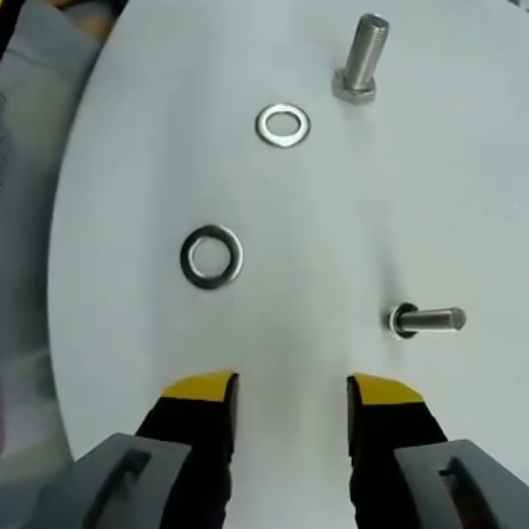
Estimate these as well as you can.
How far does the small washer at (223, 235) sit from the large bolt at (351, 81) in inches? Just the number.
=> 5.3
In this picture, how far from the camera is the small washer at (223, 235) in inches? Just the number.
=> 6.3
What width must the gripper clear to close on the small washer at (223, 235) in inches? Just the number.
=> 1.4
